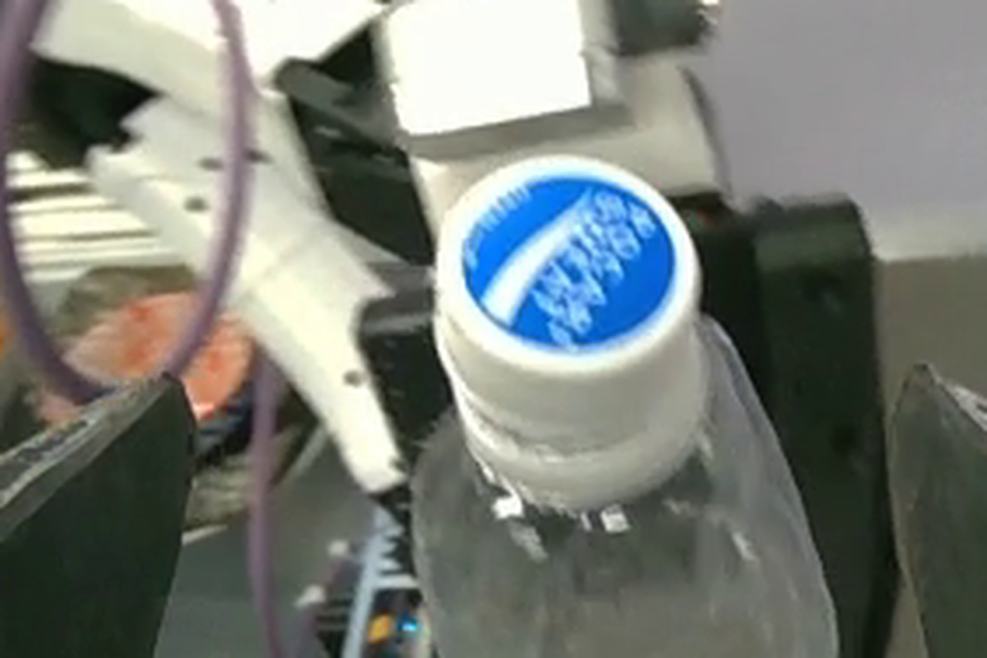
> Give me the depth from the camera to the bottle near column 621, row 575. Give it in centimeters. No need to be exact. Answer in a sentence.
Its depth is about 18 cm.
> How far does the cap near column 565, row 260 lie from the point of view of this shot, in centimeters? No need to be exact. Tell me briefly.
Roughly 15 cm from the viewpoint.
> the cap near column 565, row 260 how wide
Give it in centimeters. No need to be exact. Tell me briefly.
The cap near column 565, row 260: about 3 cm.
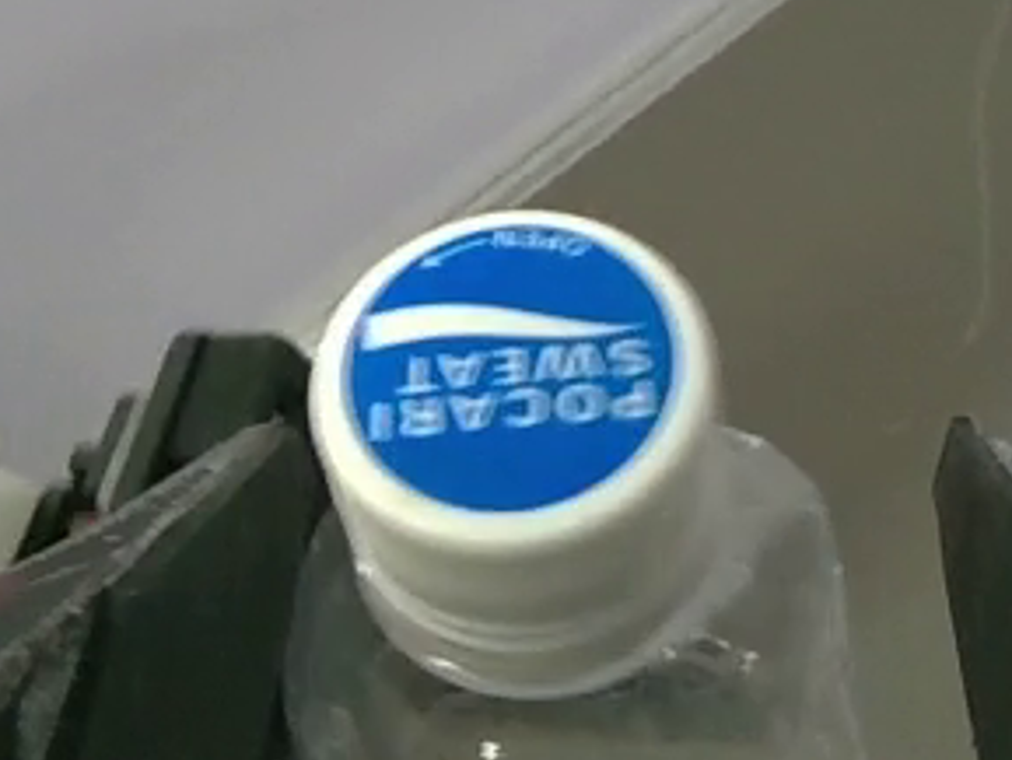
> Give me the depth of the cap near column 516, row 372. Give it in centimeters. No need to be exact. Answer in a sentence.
Its depth is about 10 cm.
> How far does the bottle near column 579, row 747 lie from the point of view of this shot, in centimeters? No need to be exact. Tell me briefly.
Roughly 12 cm from the viewpoint.
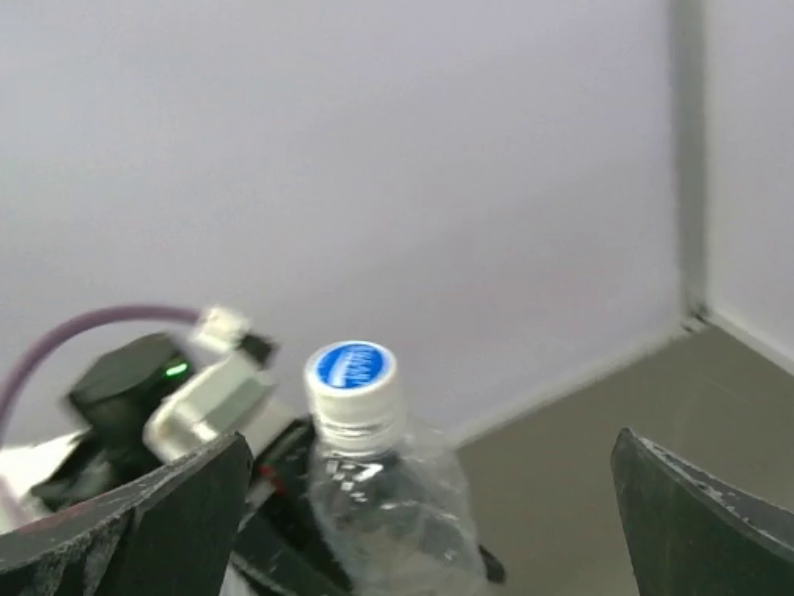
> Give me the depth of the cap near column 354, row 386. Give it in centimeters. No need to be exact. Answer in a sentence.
Its depth is about 20 cm.
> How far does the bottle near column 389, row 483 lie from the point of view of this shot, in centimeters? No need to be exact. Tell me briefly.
Roughly 22 cm from the viewpoint.
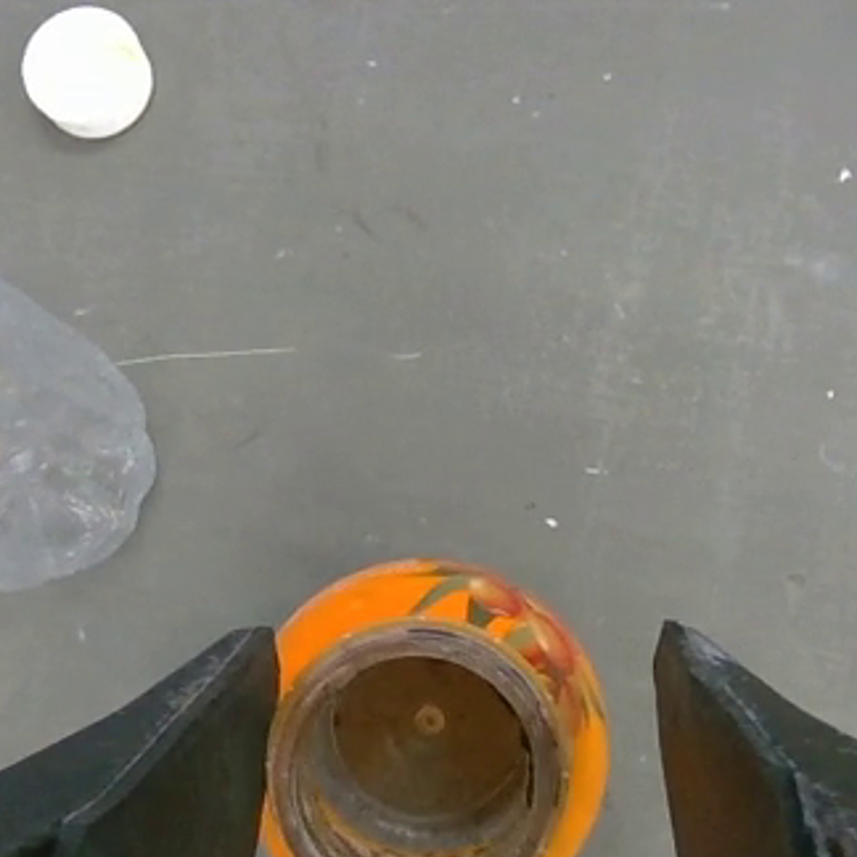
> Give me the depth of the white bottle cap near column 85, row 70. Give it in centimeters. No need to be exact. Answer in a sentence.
Its depth is about 26 cm.
